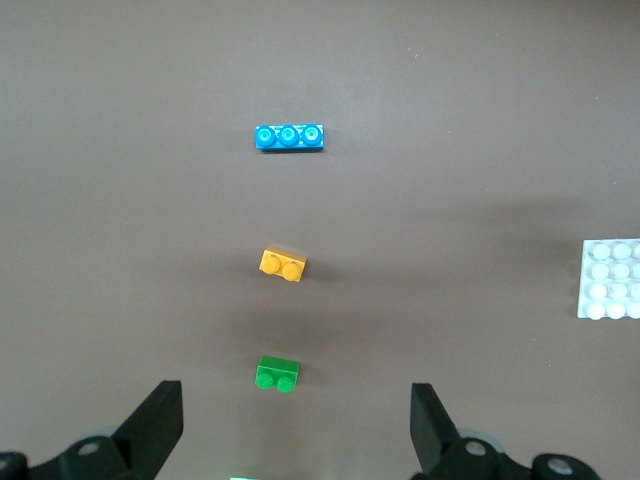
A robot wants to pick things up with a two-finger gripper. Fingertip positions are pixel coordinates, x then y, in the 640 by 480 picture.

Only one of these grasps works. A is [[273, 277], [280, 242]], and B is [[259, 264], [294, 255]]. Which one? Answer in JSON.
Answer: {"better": "A", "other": "finger_hits_object"}

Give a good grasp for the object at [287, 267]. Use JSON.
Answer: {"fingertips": [[279, 277], [288, 247]]}

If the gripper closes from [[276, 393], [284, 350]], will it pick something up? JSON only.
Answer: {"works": true}

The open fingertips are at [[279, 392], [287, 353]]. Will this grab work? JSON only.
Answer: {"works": true}

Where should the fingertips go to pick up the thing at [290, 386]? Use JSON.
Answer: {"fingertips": [[251, 370], [305, 373]]}

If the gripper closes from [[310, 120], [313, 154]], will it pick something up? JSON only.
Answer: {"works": true}

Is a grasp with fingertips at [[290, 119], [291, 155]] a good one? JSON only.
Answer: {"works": true}

